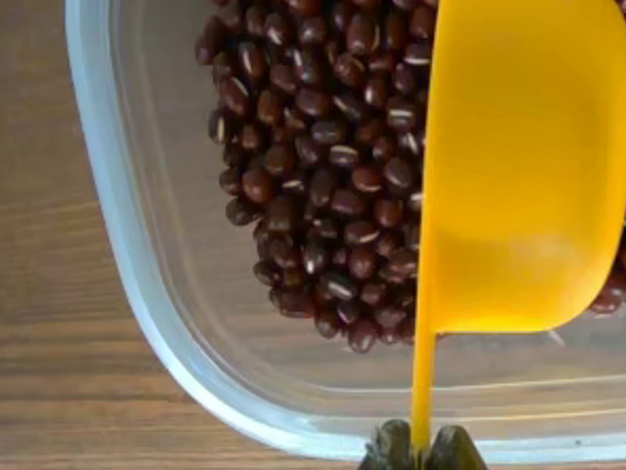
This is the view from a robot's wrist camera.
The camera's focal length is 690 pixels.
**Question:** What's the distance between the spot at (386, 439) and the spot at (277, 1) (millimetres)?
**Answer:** 91 millimetres.

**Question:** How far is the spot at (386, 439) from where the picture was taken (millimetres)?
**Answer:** 86 millimetres.

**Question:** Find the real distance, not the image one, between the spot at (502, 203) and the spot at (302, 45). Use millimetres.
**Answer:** 61 millimetres.

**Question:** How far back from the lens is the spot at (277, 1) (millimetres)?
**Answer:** 139 millimetres.

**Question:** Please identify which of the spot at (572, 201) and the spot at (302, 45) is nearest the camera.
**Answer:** The spot at (572, 201).

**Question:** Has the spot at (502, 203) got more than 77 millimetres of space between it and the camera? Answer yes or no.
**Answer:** Yes.

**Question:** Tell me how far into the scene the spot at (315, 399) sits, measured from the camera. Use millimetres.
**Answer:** 210 millimetres.

